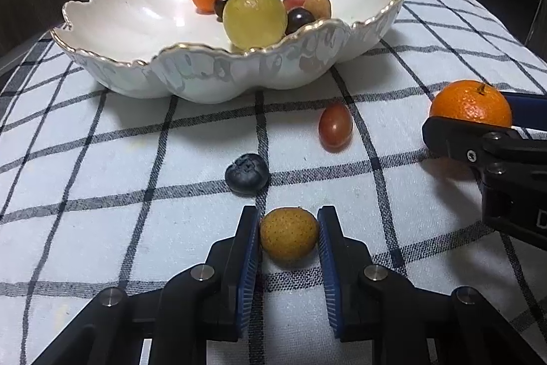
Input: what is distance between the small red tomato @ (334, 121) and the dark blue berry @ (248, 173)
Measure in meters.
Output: Looks like 0.055 meters.
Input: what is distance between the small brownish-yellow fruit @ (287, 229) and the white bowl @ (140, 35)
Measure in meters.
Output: Looks like 0.239 meters.
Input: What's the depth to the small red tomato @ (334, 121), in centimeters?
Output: Estimated at 16.4 centimeters.
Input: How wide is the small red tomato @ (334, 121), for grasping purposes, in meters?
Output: I'd put it at 0.019 meters.
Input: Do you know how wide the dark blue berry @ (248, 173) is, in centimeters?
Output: 2.2 centimeters, roughly.
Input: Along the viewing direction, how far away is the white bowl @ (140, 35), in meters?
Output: The depth is 0.254 meters.
